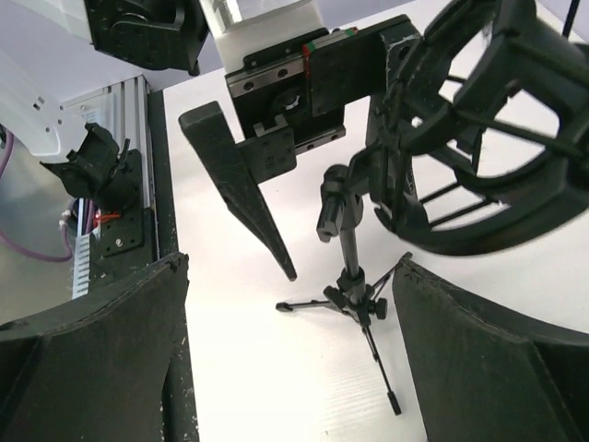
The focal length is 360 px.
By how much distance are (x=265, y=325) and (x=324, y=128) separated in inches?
10.91

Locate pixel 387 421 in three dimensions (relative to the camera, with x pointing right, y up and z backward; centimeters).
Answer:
(9.7, -20.9, -37.4)

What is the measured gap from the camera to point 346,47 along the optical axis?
19.3 centimetres

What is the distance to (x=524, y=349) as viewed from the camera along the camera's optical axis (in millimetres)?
63

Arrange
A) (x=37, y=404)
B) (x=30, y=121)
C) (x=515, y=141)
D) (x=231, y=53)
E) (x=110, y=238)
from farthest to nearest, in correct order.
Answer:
1. (x=110, y=238)
2. (x=515, y=141)
3. (x=30, y=121)
4. (x=231, y=53)
5. (x=37, y=404)

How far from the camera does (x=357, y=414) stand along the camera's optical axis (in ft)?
1.254

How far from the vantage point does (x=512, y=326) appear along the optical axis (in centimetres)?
7.7

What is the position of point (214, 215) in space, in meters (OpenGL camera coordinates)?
(-0.121, 0.008, -0.544)

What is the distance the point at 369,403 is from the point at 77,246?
19.04 inches

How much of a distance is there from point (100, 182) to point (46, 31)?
14.34 inches

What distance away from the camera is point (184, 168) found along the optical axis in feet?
1.976

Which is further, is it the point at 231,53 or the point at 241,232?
the point at 241,232

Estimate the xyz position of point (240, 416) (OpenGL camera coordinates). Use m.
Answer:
(-0.061, -0.220, -0.405)

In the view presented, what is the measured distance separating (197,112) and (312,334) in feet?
1.058

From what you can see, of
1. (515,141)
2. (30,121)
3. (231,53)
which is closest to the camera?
(231,53)

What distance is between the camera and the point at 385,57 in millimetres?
200

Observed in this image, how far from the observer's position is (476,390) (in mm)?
81

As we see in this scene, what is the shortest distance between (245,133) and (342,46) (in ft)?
0.260

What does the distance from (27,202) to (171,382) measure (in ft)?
1.460

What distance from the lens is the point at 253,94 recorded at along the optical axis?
0.207 meters

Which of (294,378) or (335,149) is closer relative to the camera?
(294,378)

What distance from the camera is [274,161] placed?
251mm

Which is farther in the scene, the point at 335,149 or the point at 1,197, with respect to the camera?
the point at 1,197
